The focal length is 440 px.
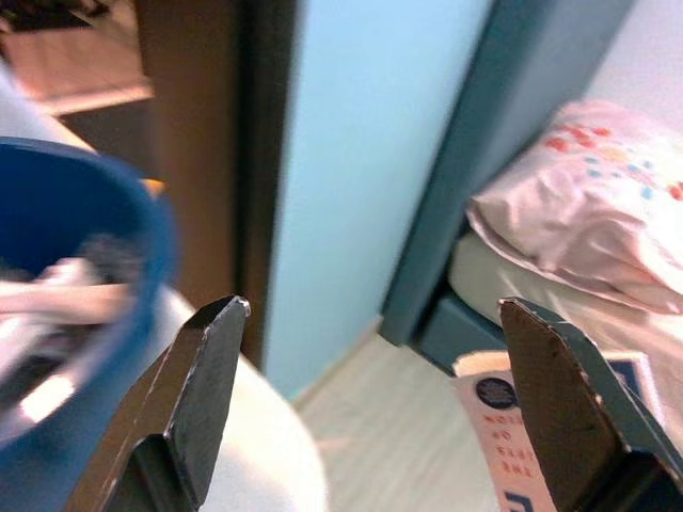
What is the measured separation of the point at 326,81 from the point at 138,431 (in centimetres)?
44.3

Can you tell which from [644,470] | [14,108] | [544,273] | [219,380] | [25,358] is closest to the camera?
[644,470]

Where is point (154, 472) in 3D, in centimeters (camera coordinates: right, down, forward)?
(-3.0, 3.3, 6.6)

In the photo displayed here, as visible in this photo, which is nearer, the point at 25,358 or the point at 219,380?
the point at 219,380

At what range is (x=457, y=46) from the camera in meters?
0.66

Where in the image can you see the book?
(513, 448)

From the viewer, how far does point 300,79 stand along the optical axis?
0.43 m

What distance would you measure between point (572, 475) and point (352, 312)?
86.3 centimetres

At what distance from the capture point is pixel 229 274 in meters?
0.60

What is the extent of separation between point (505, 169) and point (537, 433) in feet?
3.11

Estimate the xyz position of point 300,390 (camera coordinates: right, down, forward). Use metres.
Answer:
(-0.098, 0.291, 0.931)

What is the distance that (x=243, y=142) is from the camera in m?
0.47

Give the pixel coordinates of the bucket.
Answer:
[127, 213]

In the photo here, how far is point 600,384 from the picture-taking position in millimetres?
73

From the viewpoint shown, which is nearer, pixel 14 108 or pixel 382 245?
pixel 14 108

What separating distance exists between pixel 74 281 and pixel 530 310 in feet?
1.14

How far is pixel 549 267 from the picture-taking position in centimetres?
83.0

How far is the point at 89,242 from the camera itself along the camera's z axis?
0.38 metres

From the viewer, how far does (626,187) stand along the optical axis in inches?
30.94
